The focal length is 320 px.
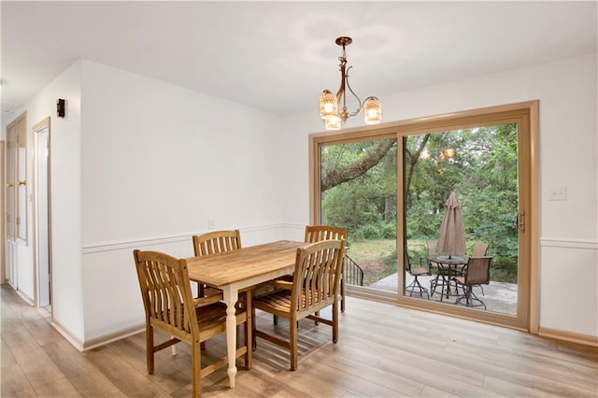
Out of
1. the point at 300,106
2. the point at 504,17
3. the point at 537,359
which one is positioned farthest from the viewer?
the point at 300,106

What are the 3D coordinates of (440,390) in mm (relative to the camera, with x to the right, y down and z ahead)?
(902, 1218, 2035)

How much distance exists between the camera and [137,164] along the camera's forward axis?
296cm

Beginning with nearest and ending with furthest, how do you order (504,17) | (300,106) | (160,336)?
(504,17)
(160,336)
(300,106)

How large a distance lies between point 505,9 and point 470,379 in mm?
2377

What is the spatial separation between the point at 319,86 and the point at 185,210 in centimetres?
191

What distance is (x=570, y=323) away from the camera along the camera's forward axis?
2.69 metres

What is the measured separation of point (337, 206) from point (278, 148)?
121 cm

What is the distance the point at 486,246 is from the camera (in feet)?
10.4

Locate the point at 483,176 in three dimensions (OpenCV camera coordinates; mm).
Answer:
(1822, -226, 3152)

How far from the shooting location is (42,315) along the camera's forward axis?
10.9 feet

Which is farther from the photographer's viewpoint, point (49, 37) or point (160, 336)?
point (160, 336)

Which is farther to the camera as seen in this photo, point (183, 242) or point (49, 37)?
point (183, 242)

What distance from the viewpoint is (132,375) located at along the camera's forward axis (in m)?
2.23

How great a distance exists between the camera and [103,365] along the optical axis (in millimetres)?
2355

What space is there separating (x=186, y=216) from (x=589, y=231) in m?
3.64

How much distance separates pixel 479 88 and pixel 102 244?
3.70 meters

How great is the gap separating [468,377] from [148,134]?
328 cm

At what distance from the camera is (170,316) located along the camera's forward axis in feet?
6.66

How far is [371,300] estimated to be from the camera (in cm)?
377

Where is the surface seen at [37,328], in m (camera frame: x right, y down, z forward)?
(-2.45, 1.22, 3.00)

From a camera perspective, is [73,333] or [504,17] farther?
[73,333]

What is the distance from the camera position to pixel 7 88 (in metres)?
3.22
